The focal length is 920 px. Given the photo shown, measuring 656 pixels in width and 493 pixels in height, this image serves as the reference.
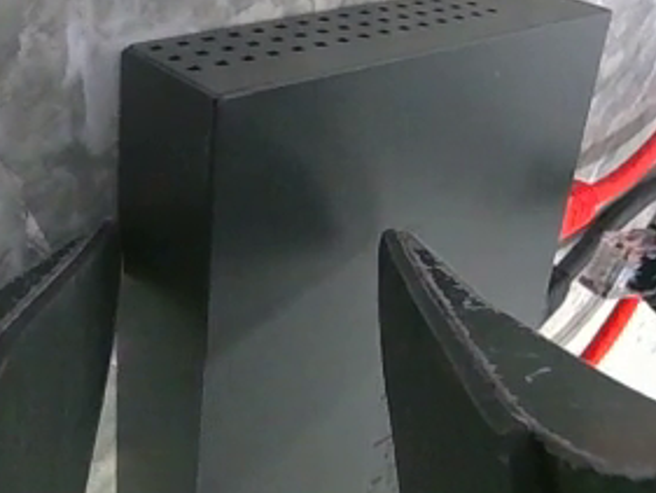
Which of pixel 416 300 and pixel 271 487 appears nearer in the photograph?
pixel 416 300

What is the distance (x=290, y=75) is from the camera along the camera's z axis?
132 mm

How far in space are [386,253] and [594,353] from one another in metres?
0.18

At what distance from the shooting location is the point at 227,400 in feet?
0.49

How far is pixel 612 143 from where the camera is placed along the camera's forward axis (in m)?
0.26

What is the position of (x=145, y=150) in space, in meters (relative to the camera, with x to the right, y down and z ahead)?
(-0.028, -0.015, 0.137)

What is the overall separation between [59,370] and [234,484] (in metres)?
0.06

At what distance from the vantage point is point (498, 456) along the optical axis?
0.07 meters

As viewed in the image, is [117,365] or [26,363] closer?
[26,363]

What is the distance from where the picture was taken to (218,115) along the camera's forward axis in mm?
123

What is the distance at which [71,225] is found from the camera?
145 millimetres

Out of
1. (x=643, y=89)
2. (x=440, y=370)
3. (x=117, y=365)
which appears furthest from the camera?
(x=643, y=89)

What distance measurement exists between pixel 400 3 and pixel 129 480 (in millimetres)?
102

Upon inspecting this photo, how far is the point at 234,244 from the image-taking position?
0.443 ft

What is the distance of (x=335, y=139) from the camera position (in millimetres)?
141

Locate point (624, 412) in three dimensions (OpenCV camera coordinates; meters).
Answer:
(0.025, 0.014, 0.080)

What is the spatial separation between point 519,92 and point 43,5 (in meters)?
0.09

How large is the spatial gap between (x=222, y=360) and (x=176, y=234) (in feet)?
0.07

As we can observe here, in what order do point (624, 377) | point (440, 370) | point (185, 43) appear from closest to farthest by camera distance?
point (440, 370)
point (185, 43)
point (624, 377)

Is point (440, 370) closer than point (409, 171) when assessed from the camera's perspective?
Yes

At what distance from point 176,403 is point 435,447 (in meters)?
0.07

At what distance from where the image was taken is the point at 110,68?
13.7 cm

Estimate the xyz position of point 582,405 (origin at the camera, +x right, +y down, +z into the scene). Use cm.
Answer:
(2.2, 1.4, 8.2)
